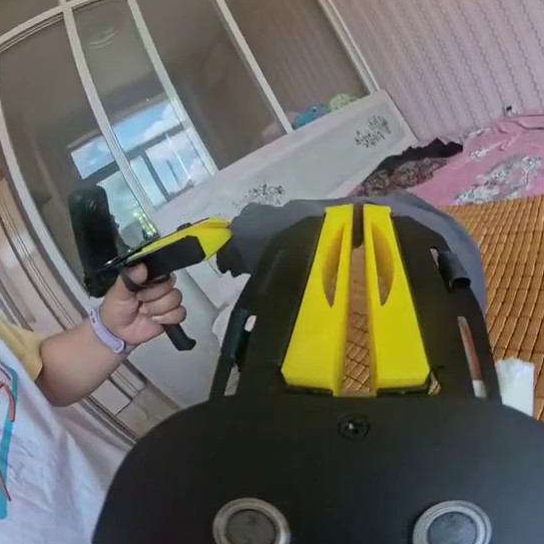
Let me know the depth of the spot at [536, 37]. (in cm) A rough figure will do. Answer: 66cm.
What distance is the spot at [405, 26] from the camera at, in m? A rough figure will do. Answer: 1.20m.
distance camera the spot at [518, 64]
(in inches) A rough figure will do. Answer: 33in.
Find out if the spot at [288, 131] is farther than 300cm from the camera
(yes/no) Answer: No.
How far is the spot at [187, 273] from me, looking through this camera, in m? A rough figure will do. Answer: 1.36m.
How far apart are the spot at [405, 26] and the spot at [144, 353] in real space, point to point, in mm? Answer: 2475mm.
